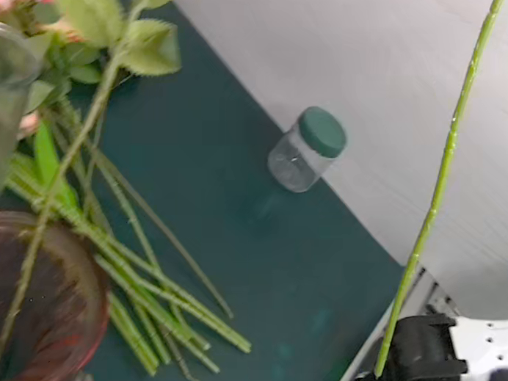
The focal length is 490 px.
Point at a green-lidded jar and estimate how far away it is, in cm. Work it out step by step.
Location: (307, 156)
Opposite edges: (280, 183), (335, 116)
Apparent size = sqrt((335 - 280)^2 + (183 - 116)^2) = 87 px
Physical size: about 12.9 cm
Distance from the camera = focal length * physical size / apparent size = 490 * 12.9 / 87 = 72.7 cm
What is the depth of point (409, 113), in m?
0.815
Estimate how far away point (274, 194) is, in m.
0.737
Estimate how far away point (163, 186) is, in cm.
62.3
